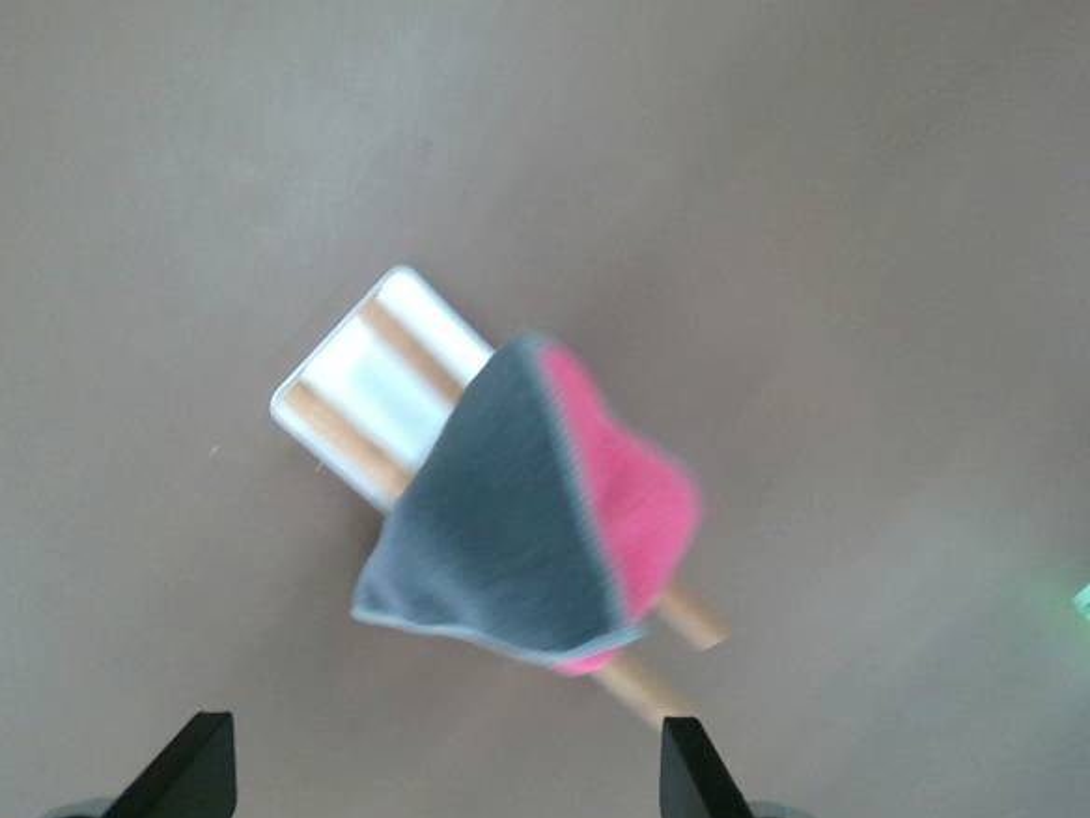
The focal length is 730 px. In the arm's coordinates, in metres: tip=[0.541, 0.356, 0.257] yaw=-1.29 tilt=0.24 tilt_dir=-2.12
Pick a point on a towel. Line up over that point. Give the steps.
Towel: pixel (519, 525)
Where the gripper would land: (406, 453)
Error right in the picture ≈ 0.042 m
Error up in the picture ≈ -0.003 m
Picture right, in the arm's axes = (cos(yaw), sin(yaw)) = (cos(-1.29), sin(-1.29)) = (0.277, -0.961)
Picture up, in the arm's axes = (-sin(yaw), cos(yaw)) = (0.961, 0.277)
Move = error right × picture right + error up × picture up = 0.042 × (0.277, -0.961) + (-0.003) × (0.961, 0.277) = (0.009, -0.041) m
Goal = tip + move = (0.541, 0.356) + (0.009, -0.041) = (0.550, 0.315) m
Distance to move = √(0.009² + (-0.041)²) = 0.042 m
Lined up before the move (within 0.02 m)? 0.042 ≥ 0.02, so no
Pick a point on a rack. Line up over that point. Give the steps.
Rack: pixel (344, 385)
Where the gripper would land: (406, 453)
Error right in the picture ≈ -0.031 m
Error up in the picture ≈ 0.040 m
Picture right, in the arm's axes = (cos(yaw), sin(yaw)) = (cos(-1.29), sin(-1.29)) = (0.277, -0.961)
Picture up, in the arm's axes = (-sin(yaw), cos(yaw)) = (0.961, 0.277)
Move = error right × picture right + error up × picture up = -0.031 × (0.277, -0.961) + 0.040 × (0.961, 0.277) = (0.030, 0.041) m
Goal = tip + move = (0.541, 0.356) + (0.030, 0.041) = (0.571, 0.397) m
Distance to move = √(0.030² + 0.041²) = 0.051 m
Lined up before the move (within 0.02 m)? 0.051 ≥ 0.02, so no
